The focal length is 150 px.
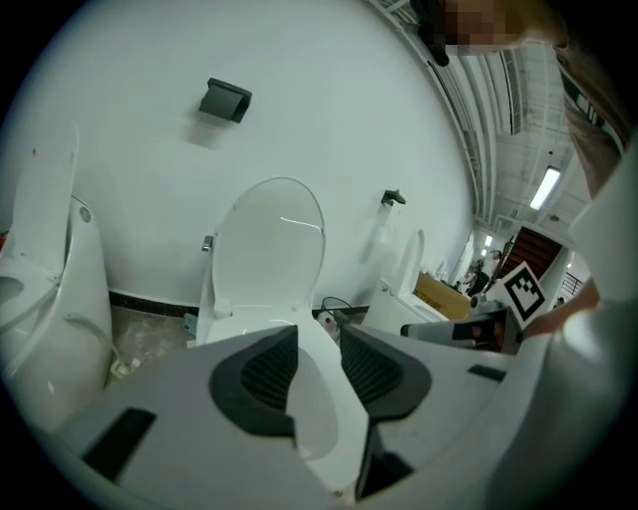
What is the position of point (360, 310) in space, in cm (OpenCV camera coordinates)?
(40.8, 56.0, 140.9)

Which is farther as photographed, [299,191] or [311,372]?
[299,191]

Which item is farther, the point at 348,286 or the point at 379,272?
the point at 379,272

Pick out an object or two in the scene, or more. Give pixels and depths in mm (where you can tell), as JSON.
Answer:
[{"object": "wall", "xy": [300, 100]}, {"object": "lid", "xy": [268, 243], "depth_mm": 431}]

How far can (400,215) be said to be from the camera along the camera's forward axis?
1.174 m

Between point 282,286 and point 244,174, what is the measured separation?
19.20 inches

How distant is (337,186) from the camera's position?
0.789 meters

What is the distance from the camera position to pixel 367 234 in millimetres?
1053

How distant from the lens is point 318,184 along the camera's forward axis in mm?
732

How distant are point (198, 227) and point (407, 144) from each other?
145.2 centimetres

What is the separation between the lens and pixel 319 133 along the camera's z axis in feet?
2.042

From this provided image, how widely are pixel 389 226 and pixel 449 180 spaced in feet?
5.014

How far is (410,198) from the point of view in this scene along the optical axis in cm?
116.2

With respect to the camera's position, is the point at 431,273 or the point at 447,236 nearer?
the point at 431,273

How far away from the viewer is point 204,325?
12.39 inches

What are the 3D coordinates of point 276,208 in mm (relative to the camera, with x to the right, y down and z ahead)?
(-125, -133, 423)

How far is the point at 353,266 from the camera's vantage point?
1.115 metres

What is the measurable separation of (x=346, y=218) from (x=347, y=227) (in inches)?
2.40
